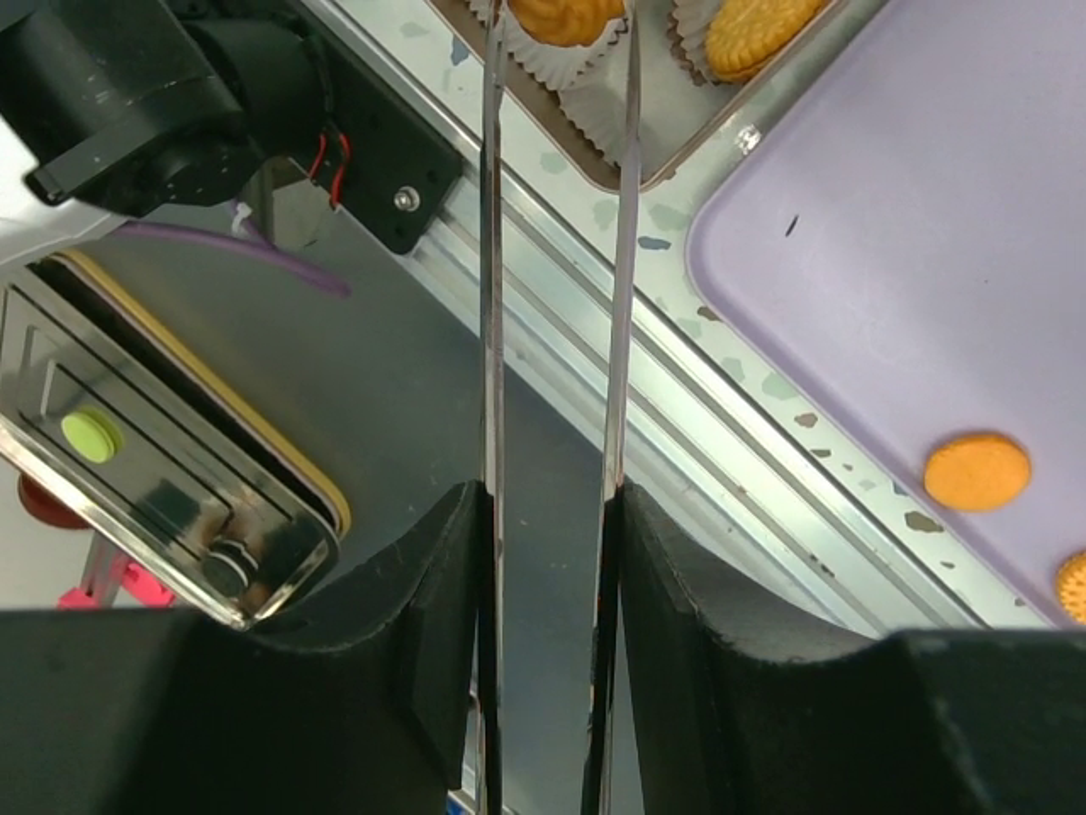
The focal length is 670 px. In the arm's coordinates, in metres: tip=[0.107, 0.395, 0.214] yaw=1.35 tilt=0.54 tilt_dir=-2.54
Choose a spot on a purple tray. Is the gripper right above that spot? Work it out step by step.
Purple tray: at (891, 247)
Where the gripper would land: (727, 259)
Offset right in the picture ≈ 0.067 m
Offset up in the picture ≈ 0.014 m
Picture right, in the arm's axes = (cos(yaw), sin(yaw)) = (cos(1.35), sin(1.35)) = (0.219, 0.976)
Picture up, in the arm's axes = (-sin(yaw), cos(yaw)) = (-0.976, 0.219)
Move = offset right * picture right + offset up * picture up = 0.067 * (0.219, 0.976) + 0.014 * (-0.976, 0.219) = (0.001, 0.068) m
New position = tip + move = (0.107, 0.395) + (0.001, 0.068) = (0.108, 0.463) m
Length of the move = sqrt(0.001^2 + 0.068^2) = 0.068 m
Lined up (within 0.02 m)? 0.068 >= 0.02, so no
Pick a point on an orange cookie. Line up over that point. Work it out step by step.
Orange cookie: at (978, 474)
Where the gripper would land: (727, 259)
Offset right in the picture ≈ 0.126 m
Offset up in the picture ≈ -0.085 m
Picture right, in the arm's axes = (cos(yaw), sin(yaw)) = (cos(1.35), sin(1.35)) = (0.219, 0.976)
Picture up, in the arm's axes = (-sin(yaw), cos(yaw)) = (-0.976, 0.219)
Move = offset right * picture right + offset up * picture up = 0.126 * (0.219, 0.976) + (-0.085) * (-0.976, 0.219) = (0.111, 0.104) m
New position = tip + move = (0.107, 0.395) + (0.111, 0.104) = (0.218, 0.499) m
Length of the move = sqrt(0.111^2 + 0.104^2) = 0.152 m
Lined up before moving (within 0.02 m)? 0.152 >= 0.02, so no
